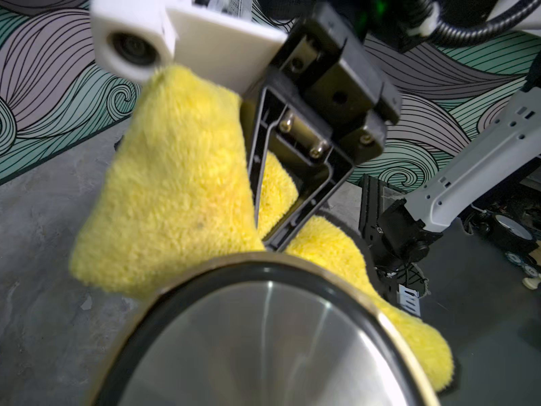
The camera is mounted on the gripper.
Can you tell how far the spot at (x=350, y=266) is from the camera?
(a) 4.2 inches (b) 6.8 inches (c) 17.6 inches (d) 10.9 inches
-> (a) 4.2 inches
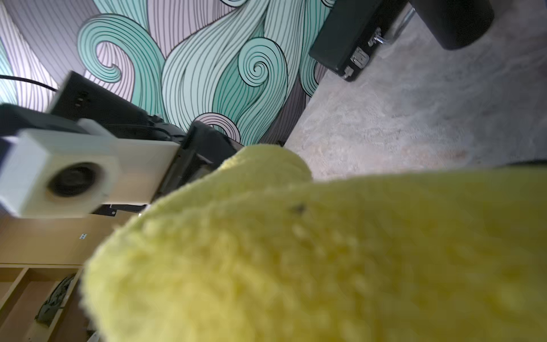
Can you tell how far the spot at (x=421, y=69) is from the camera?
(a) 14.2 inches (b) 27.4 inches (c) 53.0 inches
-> (a) 14.2 inches
